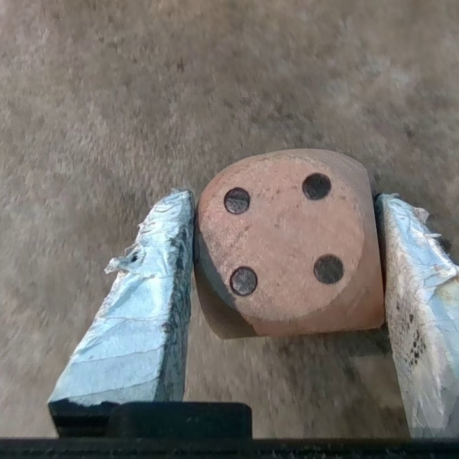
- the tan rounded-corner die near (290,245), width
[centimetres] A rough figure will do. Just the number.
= 5
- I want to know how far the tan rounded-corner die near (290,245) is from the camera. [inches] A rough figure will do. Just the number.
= 5
